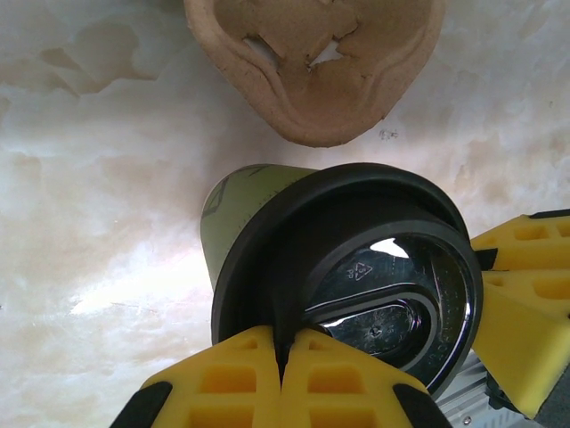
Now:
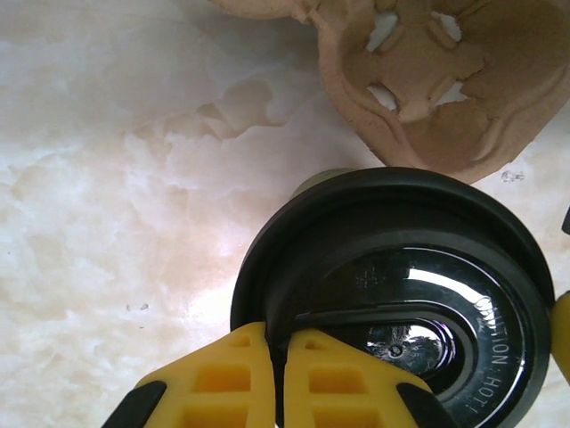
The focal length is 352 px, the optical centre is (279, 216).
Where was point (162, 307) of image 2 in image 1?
[21, 304]
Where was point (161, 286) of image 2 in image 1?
[17, 280]
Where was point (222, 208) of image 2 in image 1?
[88, 178]
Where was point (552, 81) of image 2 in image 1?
[414, 42]
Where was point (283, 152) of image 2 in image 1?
[158, 111]
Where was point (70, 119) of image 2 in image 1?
out of view
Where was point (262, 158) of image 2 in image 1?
[133, 118]
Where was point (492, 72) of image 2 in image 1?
[363, 32]
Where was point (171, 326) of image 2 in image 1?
[37, 325]
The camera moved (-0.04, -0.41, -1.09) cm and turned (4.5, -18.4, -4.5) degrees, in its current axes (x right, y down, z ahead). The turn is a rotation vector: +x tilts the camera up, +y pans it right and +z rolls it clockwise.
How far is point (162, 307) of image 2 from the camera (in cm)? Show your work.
In image 1: (21, 304)
Lens distortion: small
Without the rotation = (21, 304) rotated by (-4.5, 18.4, 4.5) degrees = (157, 304)
Disparity in x = 157 - 162 = -5 px, too small to triangulate
Depth by eye ≈ 21.0 cm
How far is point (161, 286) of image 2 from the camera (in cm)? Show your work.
In image 1: (17, 280)
Lens distortion: small
Without the rotation = (17, 280) rotated by (-4.5, 18.4, 4.5) degrees = (156, 283)
Disparity in x = 156 - 161 = -5 px, too small to triangulate
Depth by eye ≈ 20.7 cm
